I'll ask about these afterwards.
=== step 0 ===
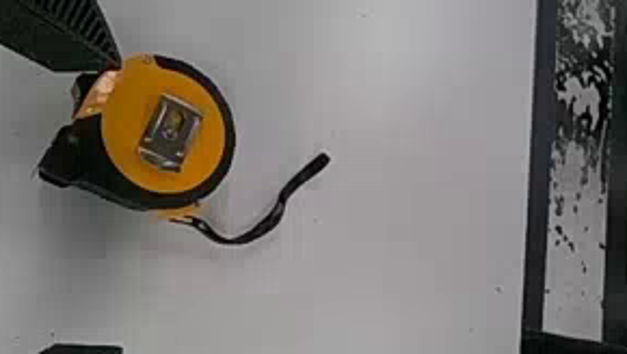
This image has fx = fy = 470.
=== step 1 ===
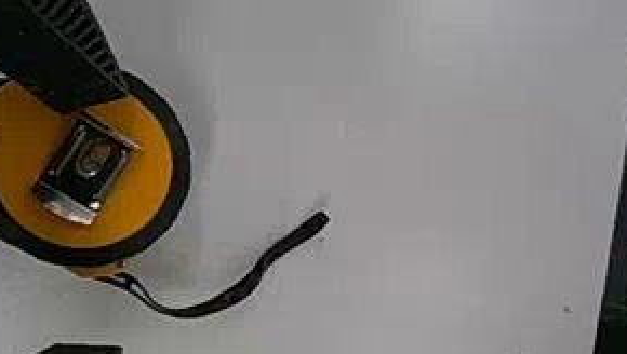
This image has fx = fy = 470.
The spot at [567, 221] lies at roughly 29.7 cm from the camera.
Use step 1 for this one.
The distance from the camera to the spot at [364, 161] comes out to 24.0 cm.
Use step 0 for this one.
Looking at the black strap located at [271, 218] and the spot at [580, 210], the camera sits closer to the black strap located at [271, 218].
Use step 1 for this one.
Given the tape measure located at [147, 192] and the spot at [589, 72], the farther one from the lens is the spot at [589, 72].
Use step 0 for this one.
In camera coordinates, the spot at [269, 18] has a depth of 29.8 cm.
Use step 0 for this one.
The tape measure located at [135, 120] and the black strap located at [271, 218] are 9.6 cm apart.
